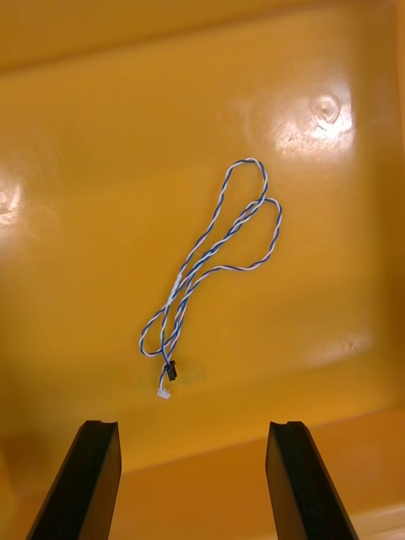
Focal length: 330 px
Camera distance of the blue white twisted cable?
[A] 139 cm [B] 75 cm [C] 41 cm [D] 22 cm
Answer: D
